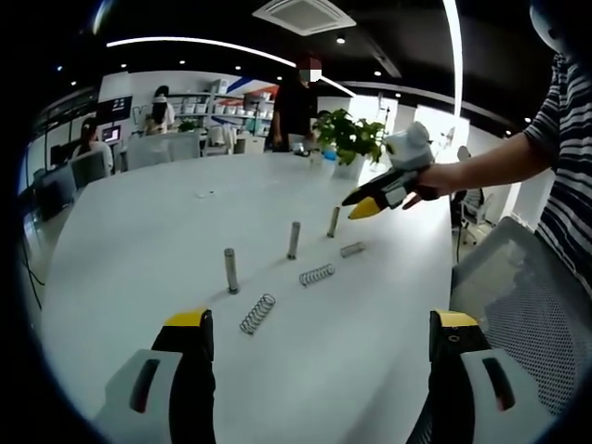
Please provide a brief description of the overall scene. The photo shows an indoor office or workshop space with a large white table in the foreground, on which coil springs and upright metal pins are arranged. A person on the right holds a device with a yellow tip over the table, while other people and shelving are visible in the background. Green foliage stands toward the far end of the table, and lights are set into a dark ceiling.
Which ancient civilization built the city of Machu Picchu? The Inca civilization
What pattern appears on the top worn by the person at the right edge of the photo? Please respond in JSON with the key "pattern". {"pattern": "horizontal stripes"}
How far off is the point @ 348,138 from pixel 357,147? 5.6 centimeters.
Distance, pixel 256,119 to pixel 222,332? 402.9 centimeters.
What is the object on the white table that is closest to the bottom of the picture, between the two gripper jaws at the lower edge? It is a metal coil spring.
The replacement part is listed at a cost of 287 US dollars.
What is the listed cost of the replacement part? The replacement part is listed at 287 US dollars.
